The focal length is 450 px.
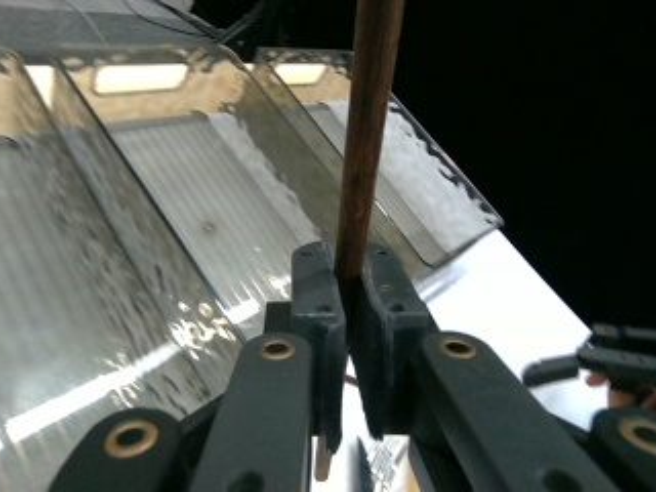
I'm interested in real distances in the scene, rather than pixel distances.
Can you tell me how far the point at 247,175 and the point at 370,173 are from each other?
0.355 meters

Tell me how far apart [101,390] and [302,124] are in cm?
26.6

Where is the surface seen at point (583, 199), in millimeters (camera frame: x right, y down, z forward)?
(509, -92, 914)

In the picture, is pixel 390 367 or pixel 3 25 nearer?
pixel 390 367

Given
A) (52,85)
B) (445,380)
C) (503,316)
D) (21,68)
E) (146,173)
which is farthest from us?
(503,316)

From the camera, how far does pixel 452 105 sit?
1.012 m

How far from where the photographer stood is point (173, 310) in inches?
11.05

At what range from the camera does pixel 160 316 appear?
22.2 cm

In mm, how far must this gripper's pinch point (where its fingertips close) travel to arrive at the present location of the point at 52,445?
211

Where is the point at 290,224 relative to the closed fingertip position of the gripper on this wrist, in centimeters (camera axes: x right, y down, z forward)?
(-3.8, -2.7, 29.3)

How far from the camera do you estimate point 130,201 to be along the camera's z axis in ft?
0.905

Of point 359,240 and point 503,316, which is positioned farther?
point 503,316

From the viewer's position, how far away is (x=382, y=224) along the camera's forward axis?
36.4cm

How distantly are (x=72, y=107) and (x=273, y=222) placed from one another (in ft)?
0.596

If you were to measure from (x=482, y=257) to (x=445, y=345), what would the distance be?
50.8cm

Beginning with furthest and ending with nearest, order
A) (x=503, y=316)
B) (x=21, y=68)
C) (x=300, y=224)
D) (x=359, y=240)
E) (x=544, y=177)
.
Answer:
(x=544, y=177) → (x=503, y=316) → (x=300, y=224) → (x=21, y=68) → (x=359, y=240)

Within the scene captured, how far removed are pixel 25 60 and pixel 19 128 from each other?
0.156 ft

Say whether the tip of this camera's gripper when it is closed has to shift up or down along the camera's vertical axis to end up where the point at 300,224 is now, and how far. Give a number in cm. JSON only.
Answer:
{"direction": "up", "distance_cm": 2.7}

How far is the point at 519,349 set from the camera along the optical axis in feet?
1.583

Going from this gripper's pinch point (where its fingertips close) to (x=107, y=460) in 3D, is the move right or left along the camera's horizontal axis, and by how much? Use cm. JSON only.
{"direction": "left", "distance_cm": 2.9}

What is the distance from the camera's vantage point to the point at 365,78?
67mm

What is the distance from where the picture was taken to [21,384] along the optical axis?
0.233 meters

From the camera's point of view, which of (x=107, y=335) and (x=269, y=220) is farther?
(x=269, y=220)

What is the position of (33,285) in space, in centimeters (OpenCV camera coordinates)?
(-18.3, 2.5, 26.5)

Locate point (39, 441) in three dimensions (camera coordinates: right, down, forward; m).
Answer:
(-0.151, 0.103, 0.224)

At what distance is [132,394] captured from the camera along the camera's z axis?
0.847 feet

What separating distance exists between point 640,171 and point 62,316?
3.137 feet
